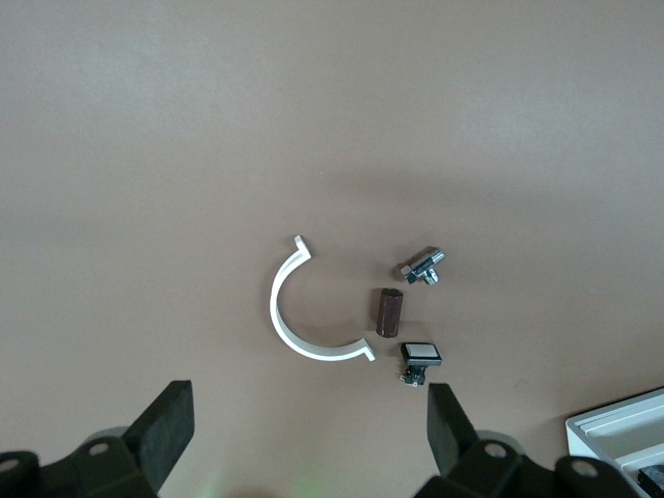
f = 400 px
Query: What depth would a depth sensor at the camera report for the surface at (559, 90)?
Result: 0.490 m.
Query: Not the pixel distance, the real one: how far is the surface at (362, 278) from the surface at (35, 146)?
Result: 0.414 m.
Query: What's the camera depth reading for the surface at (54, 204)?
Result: 0.470 m.
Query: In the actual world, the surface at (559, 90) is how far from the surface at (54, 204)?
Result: 0.625 m.
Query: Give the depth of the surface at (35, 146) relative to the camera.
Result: 0.449 m.
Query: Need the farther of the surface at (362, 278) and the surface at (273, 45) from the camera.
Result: The surface at (362, 278).
